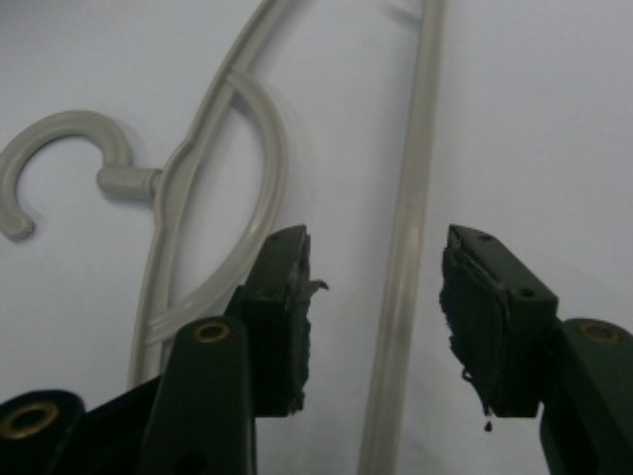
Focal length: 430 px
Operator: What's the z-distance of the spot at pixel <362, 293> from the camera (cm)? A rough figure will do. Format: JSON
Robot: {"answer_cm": 17}
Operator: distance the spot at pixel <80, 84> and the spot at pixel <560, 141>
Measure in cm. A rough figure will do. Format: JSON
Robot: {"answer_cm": 22}
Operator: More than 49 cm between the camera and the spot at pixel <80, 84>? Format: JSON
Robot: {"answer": false}
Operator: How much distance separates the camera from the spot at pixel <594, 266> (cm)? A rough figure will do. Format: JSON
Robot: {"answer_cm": 16}
